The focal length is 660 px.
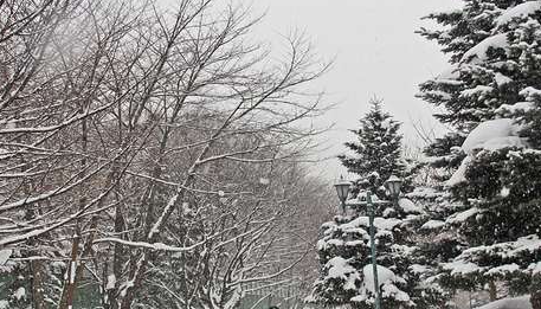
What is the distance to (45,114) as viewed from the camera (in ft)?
22.9

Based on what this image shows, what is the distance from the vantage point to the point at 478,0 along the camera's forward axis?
1705 cm

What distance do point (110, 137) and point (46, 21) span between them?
267 inches

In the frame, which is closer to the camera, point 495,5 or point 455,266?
point 455,266

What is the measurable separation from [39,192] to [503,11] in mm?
10841

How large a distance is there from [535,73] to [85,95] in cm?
904

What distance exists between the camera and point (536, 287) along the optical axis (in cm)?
1192

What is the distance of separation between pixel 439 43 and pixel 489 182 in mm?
6023

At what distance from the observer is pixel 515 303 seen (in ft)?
47.9

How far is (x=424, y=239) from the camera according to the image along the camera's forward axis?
88.2ft

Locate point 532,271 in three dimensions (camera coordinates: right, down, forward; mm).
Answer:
(4740, 2126, 11917)

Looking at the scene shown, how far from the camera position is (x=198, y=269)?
1006 inches

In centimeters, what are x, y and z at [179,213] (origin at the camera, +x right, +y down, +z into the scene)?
(-337, 219, 2412)

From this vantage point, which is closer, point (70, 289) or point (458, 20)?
point (70, 289)

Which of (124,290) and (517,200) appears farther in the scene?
(124,290)

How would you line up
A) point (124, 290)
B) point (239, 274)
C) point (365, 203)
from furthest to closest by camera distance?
point (239, 274)
point (365, 203)
point (124, 290)

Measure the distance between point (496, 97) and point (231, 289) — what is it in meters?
16.9

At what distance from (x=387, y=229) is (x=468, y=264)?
928 centimetres

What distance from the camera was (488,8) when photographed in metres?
16.1

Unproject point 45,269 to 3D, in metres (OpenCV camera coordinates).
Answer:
(-8.34, 4.26, 24.07)

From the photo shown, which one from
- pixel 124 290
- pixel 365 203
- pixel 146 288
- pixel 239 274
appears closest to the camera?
pixel 124 290

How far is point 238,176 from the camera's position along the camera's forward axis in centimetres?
2322

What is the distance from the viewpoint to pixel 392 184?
62.7 ft
